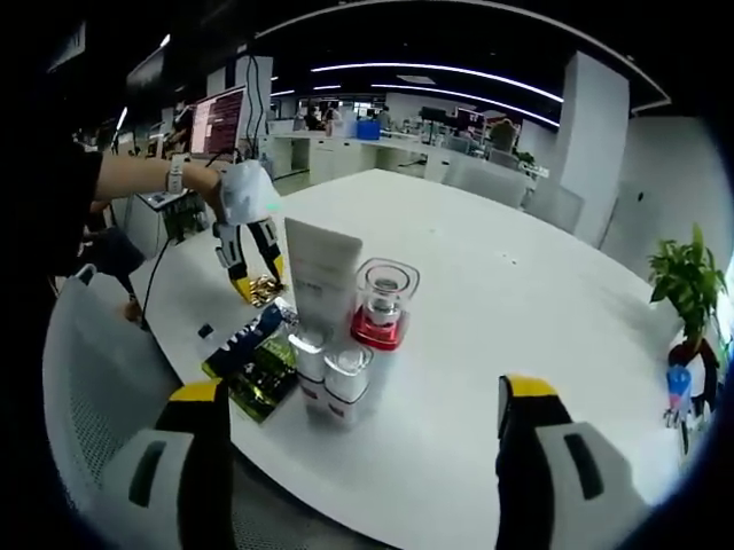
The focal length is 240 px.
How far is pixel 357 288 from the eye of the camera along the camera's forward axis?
0.157 metres

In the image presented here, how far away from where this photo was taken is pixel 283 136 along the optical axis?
114.42 inches

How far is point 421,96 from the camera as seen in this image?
4.307m

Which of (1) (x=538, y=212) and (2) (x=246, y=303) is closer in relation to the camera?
(2) (x=246, y=303)

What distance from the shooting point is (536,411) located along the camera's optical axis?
0.203 ft

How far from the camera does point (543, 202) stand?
1436 millimetres

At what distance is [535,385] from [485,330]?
27.6 centimetres

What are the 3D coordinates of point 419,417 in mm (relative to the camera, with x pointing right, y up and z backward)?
(59, -154, -222)

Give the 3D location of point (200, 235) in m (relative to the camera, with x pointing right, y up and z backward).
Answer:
(-0.414, 0.098, -0.502)

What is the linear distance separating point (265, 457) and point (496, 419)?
0.252 meters

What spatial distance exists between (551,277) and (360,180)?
777 millimetres

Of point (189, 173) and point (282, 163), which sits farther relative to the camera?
point (282, 163)

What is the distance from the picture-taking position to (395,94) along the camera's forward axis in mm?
4523

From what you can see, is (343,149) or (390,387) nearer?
(390,387)

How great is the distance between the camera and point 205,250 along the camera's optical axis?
1.478ft

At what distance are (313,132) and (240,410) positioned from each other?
145.27 inches

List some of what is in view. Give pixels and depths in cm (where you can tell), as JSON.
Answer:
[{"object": "tall white tube", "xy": [319, 275], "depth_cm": 16.0}, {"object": "red-collared glass jar", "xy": [382, 300]}, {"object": "white table", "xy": [482, 287], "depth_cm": 41.7}]

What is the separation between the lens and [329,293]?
0.163 m
